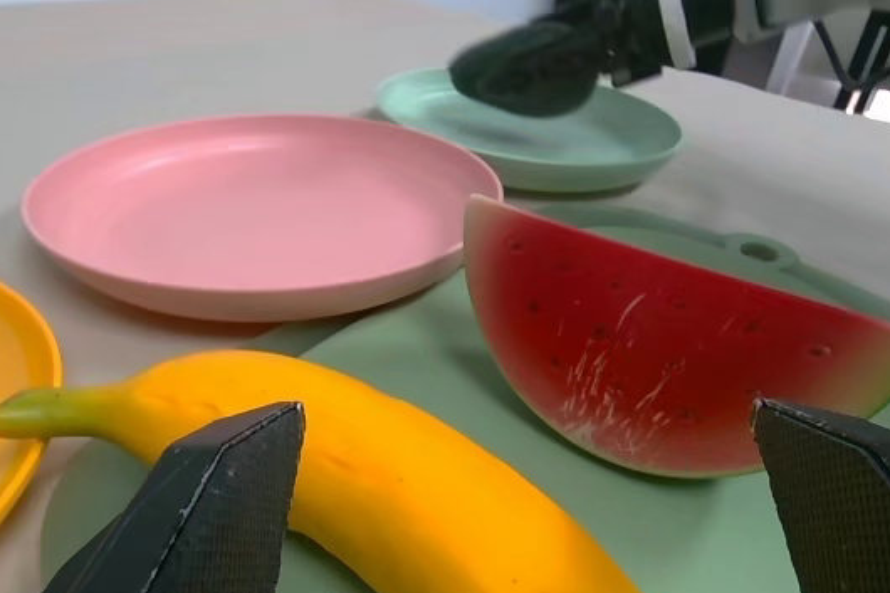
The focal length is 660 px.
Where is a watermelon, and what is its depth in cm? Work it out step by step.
Position in the image: (643, 353)
Endpoints: (642, 470), (704, 269)
Apparent size = sqrt((704 - 642)^2 + (470 - 269)^2) = 210 px
Physical size: about 5.7 cm
Distance from the camera = focal length * physical size / apparent size = 660 * 5.7 / 210 = 17.9 cm
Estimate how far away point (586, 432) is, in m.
0.192
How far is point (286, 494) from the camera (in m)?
0.097
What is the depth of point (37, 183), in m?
0.268
